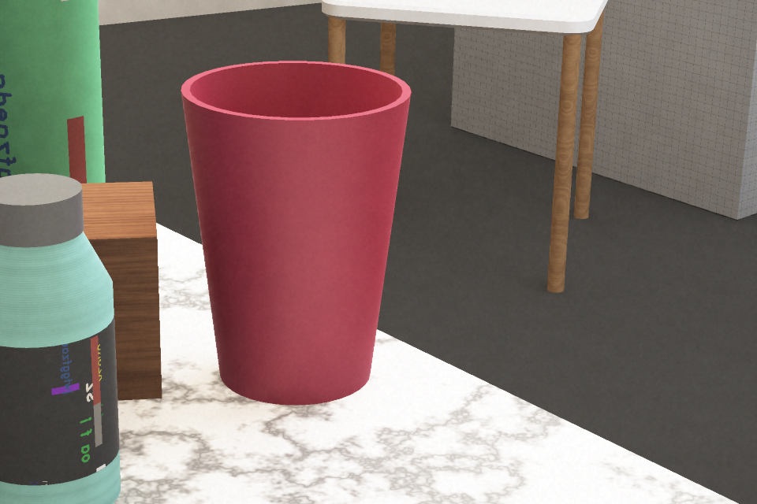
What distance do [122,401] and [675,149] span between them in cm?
255.3

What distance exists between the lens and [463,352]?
2360 millimetres

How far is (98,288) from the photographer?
0.47 metres

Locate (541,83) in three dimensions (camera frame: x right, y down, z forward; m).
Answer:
(0.337, -0.350, 3.249)

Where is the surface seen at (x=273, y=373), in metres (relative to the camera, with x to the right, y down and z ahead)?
(-0.037, 0.043, 0.559)

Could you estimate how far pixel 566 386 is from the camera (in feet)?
7.41

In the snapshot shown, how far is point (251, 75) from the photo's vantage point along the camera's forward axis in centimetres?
58.3

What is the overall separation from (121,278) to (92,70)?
13.6cm

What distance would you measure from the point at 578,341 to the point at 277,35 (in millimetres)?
2106

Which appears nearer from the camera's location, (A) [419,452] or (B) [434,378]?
(A) [419,452]

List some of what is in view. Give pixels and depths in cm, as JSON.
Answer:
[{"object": "cup", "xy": [295, 220], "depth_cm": 53.1}]

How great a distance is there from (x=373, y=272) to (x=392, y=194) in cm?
2.8

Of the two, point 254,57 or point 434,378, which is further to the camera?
point 254,57

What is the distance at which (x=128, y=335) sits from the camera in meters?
0.56

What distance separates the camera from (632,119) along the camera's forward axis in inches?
121.42

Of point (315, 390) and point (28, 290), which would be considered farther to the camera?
point (315, 390)

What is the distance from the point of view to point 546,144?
10.747ft

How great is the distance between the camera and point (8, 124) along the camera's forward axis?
64.1cm
